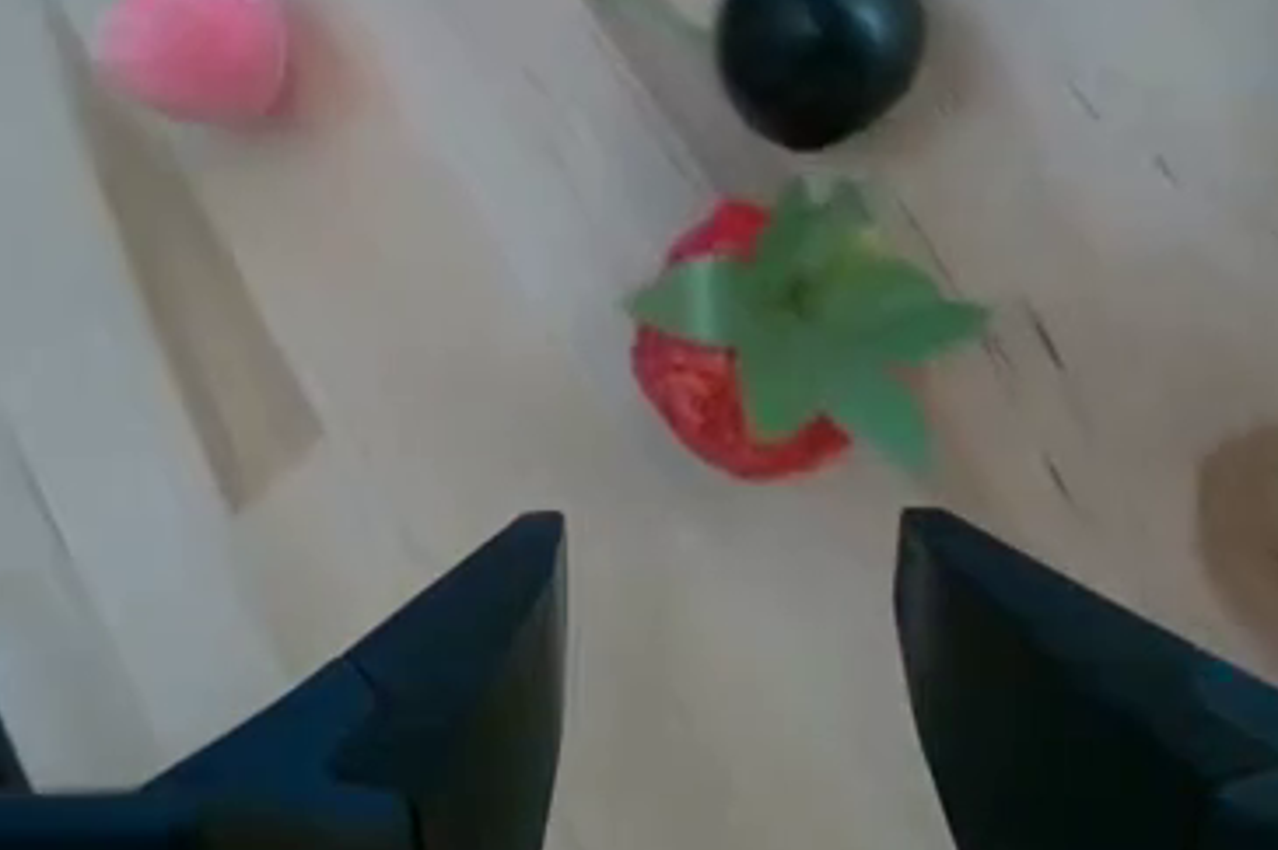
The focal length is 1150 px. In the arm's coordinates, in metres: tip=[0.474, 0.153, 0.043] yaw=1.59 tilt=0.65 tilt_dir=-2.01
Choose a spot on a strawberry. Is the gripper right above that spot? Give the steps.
Strawberry: at (765, 362)
Going straight down, the gripper lands at: (891, 499)
Error right in the image ≈ -0.009 m
Error up in the image ≈ 0.018 m
Image right, in the arm's axes = (cos(yaw), sin(yaw)) = (cos(1.59), sin(1.59)) = (-0.019, 1.000)
Image up, in the arm's axes = (-sin(yaw), cos(yaw)) = (-1.000, -0.019)
Move = error right · image right + error up · image up = -0.009 · (-0.019, 1.000) + 0.018 · (-1.000, -0.019) = (-0.018, -0.009) m
Goal = tip + move = (0.474, 0.153) + (-0.018, -0.009) = (0.456, 0.144) m
Length of the move = √((-0.018)² + (-0.009)²) = 0.02012 m
Lined up (within 0.02 m)? 0.02012 ≥ 0.02, so no
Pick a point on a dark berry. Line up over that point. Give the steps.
Dark berry: at (821, 29)
Going straight down, the gripper lands at: (891, 499)
Error right in the image ≈ -0.002 m
Error up in the image ≈ 0.054 m
Image right, in the arm's axes = (cos(yaw), sin(yaw)) = (cos(1.59), sin(1.59)) = (-0.019, 1.000)
Image up, in the arm's axes = (-sin(yaw), cos(yaw)) = (-1.000, -0.019)
Move = error right · image right + error up · image up = -0.002 · (-0.019, 1.000) + 0.054 · (-1.000, -0.019) = (-0.054, -0.003) m
Goal = tip + move = (0.474, 0.153) + (-0.054, -0.003) = (0.420, 0.150) m
Length of the move = √((-0.054)² + (-0.003)²) = 0.054 m
Lined up to begin with (within 0.02 m)? 0.054 ≥ 0.02, so no
